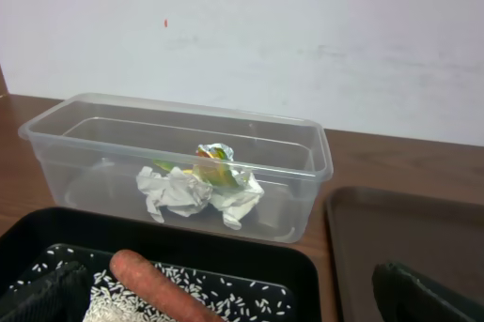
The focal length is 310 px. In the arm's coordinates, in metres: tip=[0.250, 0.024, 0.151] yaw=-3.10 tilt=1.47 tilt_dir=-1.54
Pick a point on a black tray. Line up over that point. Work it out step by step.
Black tray: pixel (242, 261)
Where the gripper would land: below the image
Gap right in the image ≈ 0.025 m
Gap up in the image ≈ 0.132 m
Image right, in the arm's axes = (cos(yaw), sin(yaw)) = (cos(-3.10), sin(-3.10)) = (-0.999, -0.042)
Image up, in the arm's axes = (-sin(yaw), cos(yaw)) = (0.042, -0.999)
Move = gap right × image right + gap up × image up = 0.025 × (-0.999, -0.042) + 0.132 × (0.042, -0.999) = (-0.019, -0.133) m
New position = tip + move = (0.250, 0.024) + (-0.019, -0.133) = (0.231, -0.109) m
Distance to move = √((-0.019)² + (-0.133)²) = 0.134 m
Lined up already (within 0.02 m)? 0.134 ≥ 0.02, so no
